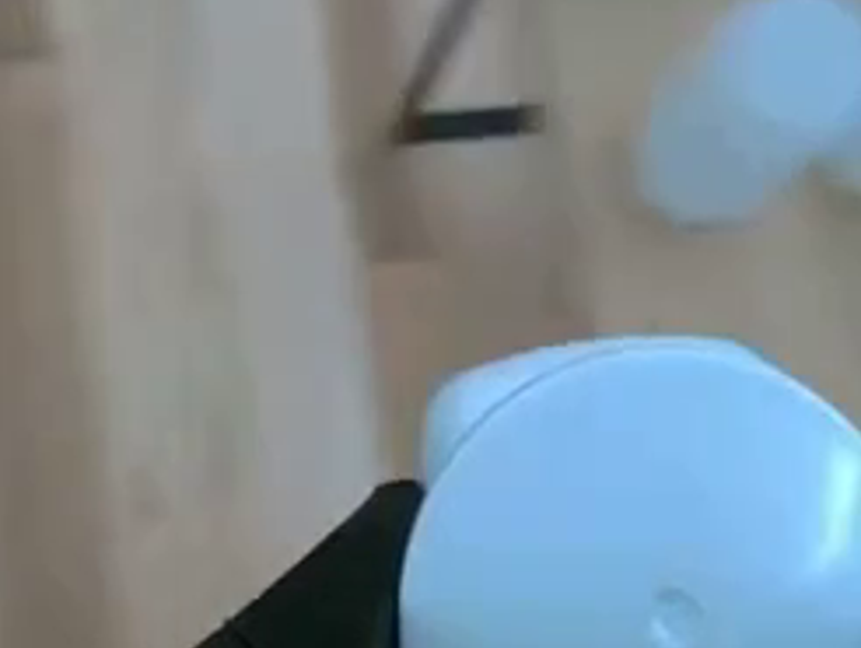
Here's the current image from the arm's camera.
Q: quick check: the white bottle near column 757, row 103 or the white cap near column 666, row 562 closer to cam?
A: The white cap.
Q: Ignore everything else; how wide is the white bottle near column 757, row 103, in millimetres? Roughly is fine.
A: ~32 mm.
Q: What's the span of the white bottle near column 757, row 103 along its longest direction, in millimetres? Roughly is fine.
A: ~64 mm.
